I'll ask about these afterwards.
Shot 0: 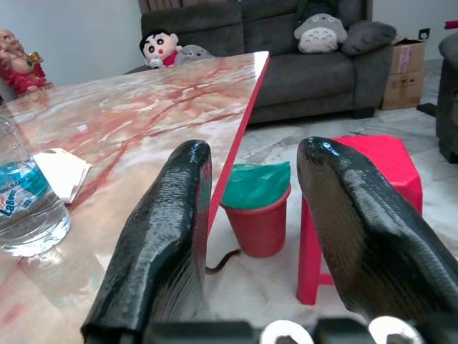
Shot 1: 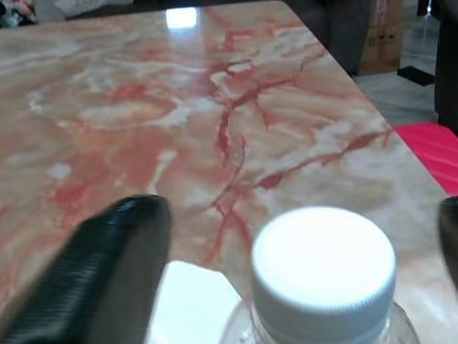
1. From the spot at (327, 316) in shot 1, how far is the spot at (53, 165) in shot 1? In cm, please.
The real-world distance between the spot at (327, 316) in shot 1 and the spot at (53, 165) in shot 1 is approximately 33.6 cm.
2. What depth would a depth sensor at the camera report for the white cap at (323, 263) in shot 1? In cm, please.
The scene depth at the white cap at (323, 263) in shot 1 is 7.8 cm.
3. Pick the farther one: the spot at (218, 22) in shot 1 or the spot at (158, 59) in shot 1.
When the spot at (218, 22) in shot 1 and the spot at (158, 59) in shot 1 are compared by camera distance, the farther is the spot at (218, 22) in shot 1.
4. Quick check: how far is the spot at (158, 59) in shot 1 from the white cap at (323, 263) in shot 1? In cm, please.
The real-world distance between the spot at (158, 59) in shot 1 and the white cap at (323, 263) in shot 1 is approximately 50.7 cm.
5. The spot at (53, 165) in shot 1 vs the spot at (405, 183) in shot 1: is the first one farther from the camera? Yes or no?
Yes.
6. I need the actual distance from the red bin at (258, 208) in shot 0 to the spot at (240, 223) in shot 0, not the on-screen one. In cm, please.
The 3D distance between the red bin at (258, 208) in shot 0 and the spot at (240, 223) in shot 0 comes to 9.2 cm.
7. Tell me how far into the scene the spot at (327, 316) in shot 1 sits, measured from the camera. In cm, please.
The spot at (327, 316) in shot 1 is at a depth of 7.0 cm.
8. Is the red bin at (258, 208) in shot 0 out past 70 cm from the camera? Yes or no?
Yes.
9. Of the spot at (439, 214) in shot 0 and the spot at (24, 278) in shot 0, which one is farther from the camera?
Comparing the spot at (439, 214) in shot 0 and the spot at (24, 278) in shot 0, the more distant object is the spot at (439, 214) in shot 0.
